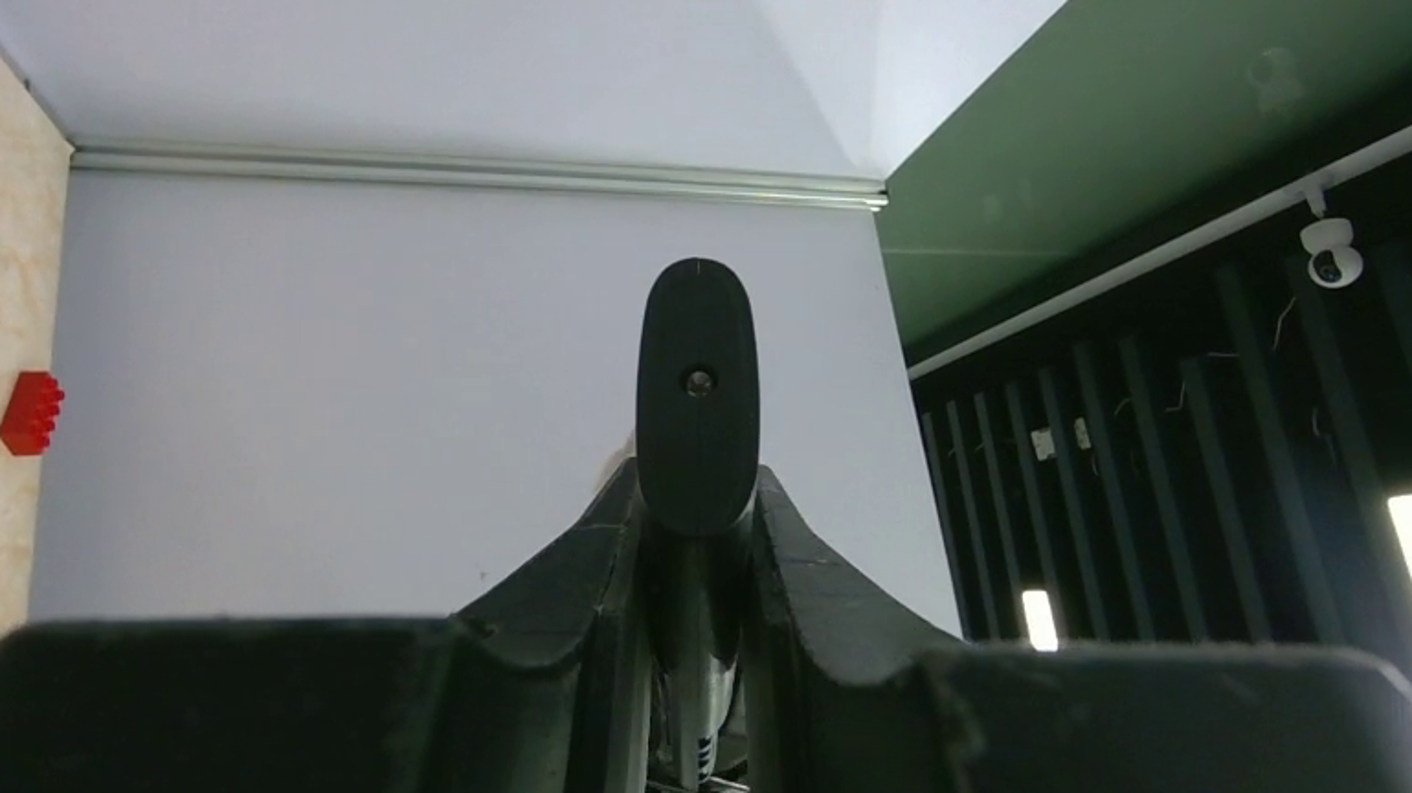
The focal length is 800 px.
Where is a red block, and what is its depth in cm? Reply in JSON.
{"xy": [35, 395], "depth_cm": 64.2}
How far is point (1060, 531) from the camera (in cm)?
239.6
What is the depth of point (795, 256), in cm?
105.5
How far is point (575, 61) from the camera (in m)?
0.783
